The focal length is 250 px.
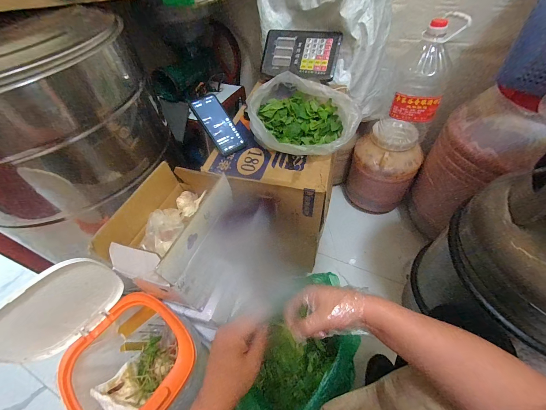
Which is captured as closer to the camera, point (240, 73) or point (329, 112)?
point (329, 112)

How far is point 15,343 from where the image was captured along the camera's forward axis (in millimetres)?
435

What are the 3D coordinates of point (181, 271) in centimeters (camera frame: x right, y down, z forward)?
(-17.9, 13.0, 48.3)

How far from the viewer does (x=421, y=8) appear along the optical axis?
0.76 metres

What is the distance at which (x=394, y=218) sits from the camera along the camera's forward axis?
1088 mm

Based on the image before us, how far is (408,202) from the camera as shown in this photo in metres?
1.05

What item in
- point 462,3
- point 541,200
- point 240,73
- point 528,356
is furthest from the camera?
point 240,73

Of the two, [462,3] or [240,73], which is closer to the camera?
[462,3]

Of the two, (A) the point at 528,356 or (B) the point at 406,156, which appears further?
(B) the point at 406,156

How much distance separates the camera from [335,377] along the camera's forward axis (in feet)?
1.97

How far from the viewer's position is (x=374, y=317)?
0.38m

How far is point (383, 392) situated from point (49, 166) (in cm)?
80.6

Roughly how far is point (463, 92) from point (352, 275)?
29.33 inches

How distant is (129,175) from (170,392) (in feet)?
1.54

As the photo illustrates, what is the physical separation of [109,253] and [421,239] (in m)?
1.09

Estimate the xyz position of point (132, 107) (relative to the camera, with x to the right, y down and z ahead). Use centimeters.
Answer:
(-32.5, -22.7, 57.4)

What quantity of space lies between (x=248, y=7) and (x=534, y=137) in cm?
92.6

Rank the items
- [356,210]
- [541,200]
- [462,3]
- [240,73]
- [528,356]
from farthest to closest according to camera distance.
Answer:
[356,210], [240,73], [462,3], [528,356], [541,200]

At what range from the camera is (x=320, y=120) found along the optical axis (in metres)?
0.61

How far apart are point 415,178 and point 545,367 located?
2.140 feet

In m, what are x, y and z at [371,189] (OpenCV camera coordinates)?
(0.397, -0.063, 1.001)

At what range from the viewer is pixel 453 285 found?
56.0 cm

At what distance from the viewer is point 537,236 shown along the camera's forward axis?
44.8 centimetres
